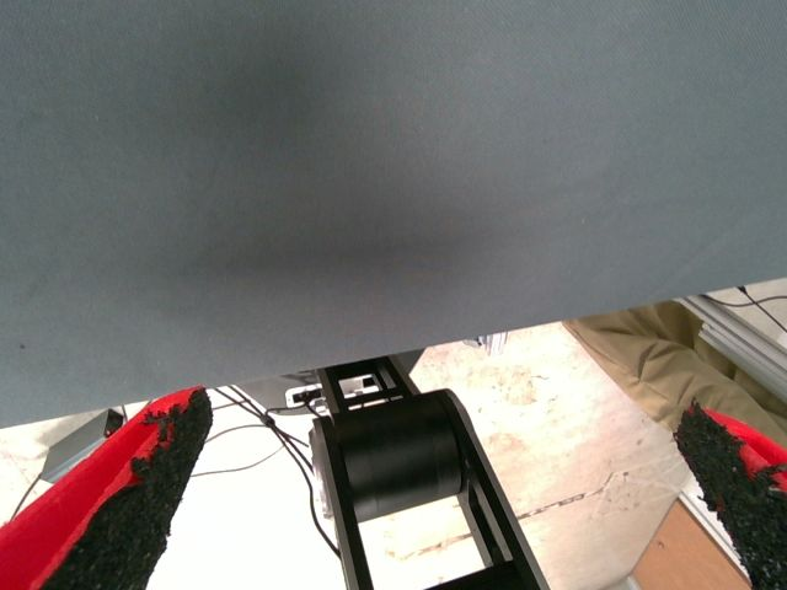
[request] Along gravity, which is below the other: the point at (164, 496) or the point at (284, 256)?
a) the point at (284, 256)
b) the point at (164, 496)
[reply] a
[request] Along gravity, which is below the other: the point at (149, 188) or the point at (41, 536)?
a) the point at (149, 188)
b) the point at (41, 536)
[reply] a
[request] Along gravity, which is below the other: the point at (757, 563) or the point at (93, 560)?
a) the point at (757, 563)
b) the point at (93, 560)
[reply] b
